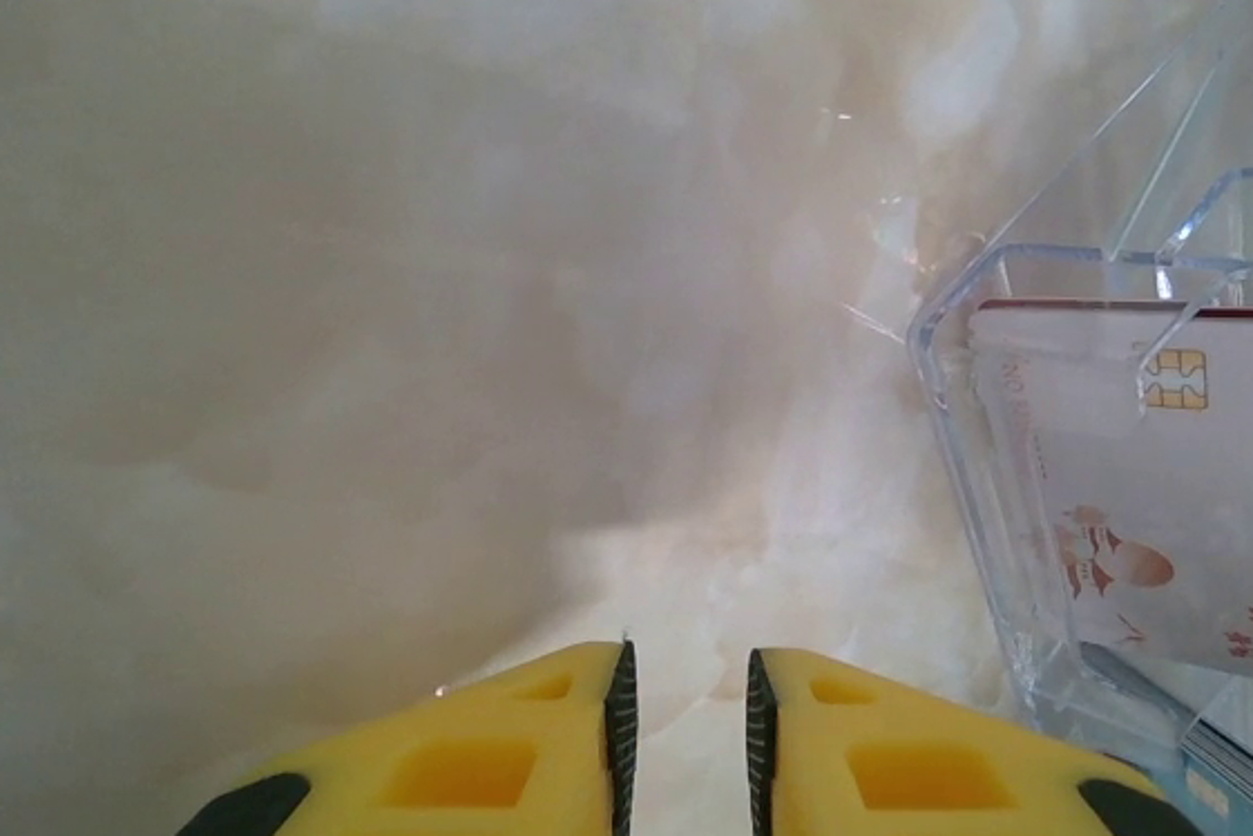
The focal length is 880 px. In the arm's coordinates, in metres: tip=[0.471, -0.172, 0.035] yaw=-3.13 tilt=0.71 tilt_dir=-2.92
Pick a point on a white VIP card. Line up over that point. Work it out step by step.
White VIP card: at (1225, 528)
Spot straight below the gripper: (608, 621)
Error right in the picture ≈ 0.089 m
Error up in the picture ≈ -0.003 m
Picture right, in the arm's axes = (cos(yaw), sin(yaw)) = (cos(-3.13), sin(-3.13)) = (-1.000, -0.012)
Picture up, in the arm's axes = (-sin(yaw), cos(yaw)) = (0.012, -1.000)
Move = error right · picture right + error up · picture up = 0.089 · (-1.000, -0.012) + (-0.003) · (0.012, -1.000) = (-0.089, 0.002) m
Goal = tip + move = (0.471, -0.172) + (-0.089, 0.002) = (0.382, -0.170) m
Length of the move = √((-0.089)² + 0.002²) = 0.089 m
Lined up before the move (within 0.02 m)? 0.089 ≥ 0.02, so no
